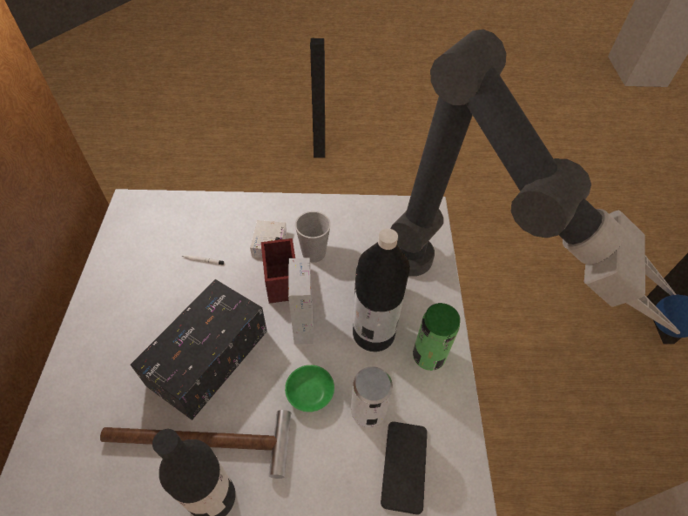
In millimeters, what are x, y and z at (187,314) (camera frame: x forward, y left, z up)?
(926, 292, -106)

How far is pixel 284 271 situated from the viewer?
1.105 m

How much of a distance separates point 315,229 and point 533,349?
1.331 meters

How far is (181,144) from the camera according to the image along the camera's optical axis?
276.2 cm

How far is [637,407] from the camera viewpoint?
6.264 ft

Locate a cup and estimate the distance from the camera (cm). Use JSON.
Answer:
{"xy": [313, 228], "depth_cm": 111.9}

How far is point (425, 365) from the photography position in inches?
37.60

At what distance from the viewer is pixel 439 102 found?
2.561 ft

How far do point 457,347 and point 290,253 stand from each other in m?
0.407

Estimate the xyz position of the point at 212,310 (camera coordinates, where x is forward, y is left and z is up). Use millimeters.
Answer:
(933, 247, -98)

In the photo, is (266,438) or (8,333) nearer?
(266,438)

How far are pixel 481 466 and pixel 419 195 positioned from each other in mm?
498

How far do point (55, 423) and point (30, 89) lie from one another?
0.640 meters

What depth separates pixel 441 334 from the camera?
0.858m

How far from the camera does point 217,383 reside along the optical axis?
3.026 feet

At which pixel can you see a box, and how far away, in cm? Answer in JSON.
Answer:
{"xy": [266, 234], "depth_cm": 112.8}

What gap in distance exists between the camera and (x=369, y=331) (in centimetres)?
93.5

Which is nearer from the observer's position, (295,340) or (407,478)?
(407,478)

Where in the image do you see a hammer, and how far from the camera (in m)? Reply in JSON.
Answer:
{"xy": [219, 440], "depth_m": 0.858}

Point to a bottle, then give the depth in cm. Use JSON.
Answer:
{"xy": [380, 292], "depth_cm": 82.4}

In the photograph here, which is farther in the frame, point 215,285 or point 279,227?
point 279,227
